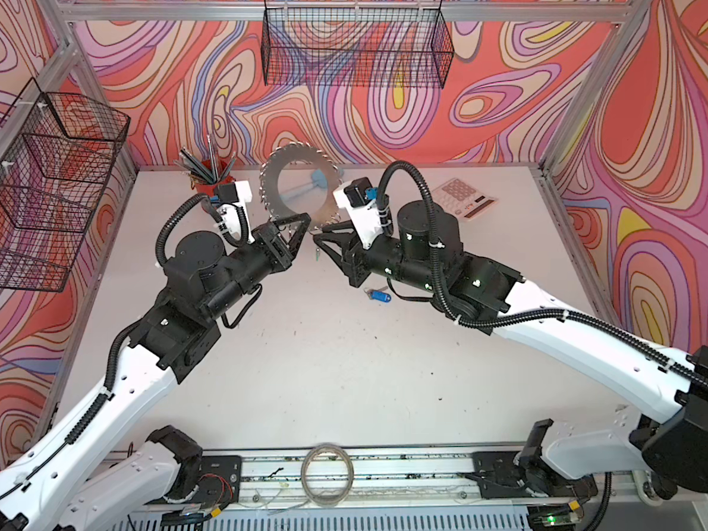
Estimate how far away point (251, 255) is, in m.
0.595
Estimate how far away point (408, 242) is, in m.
0.529
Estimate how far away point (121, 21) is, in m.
0.960
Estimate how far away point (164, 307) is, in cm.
54.4
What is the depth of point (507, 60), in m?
1.053
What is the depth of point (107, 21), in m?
0.953
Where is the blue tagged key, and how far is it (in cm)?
(373, 294), 97.9 cm
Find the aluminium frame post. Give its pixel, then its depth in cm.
(64, 12), 90.9 cm
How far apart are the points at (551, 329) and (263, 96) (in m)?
0.869
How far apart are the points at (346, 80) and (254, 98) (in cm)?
24.0
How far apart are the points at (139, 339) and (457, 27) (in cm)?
90.7
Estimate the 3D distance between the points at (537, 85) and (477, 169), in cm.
27.7
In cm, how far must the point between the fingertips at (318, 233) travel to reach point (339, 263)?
6.5
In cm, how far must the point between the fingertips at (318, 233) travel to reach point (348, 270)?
8.8
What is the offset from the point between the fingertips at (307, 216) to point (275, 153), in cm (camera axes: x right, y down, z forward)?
-4.8, -9.8, -0.6
